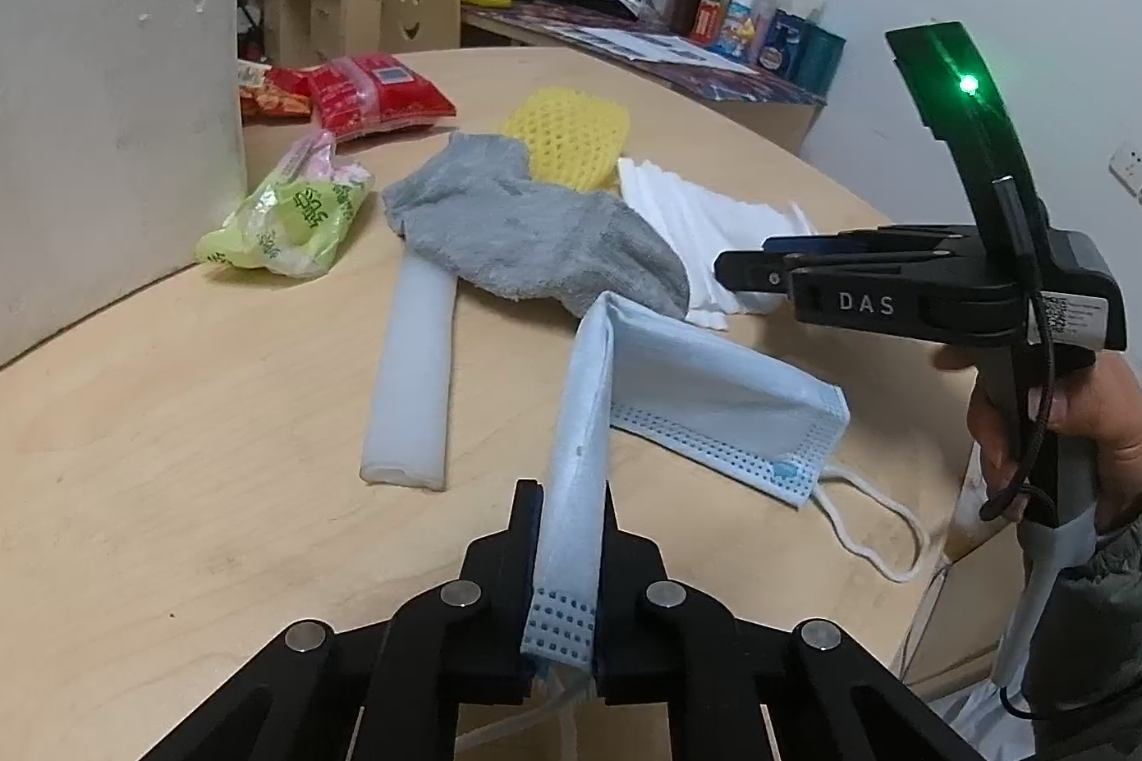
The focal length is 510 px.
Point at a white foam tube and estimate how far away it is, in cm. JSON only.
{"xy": [407, 414], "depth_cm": 14.1}
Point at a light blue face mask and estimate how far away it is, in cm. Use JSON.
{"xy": [736, 410], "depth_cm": 13.8}
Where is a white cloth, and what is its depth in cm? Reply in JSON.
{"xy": [699, 221], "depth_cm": 25.7}
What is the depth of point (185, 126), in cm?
13.6
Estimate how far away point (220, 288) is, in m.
0.170
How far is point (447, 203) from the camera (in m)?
0.206
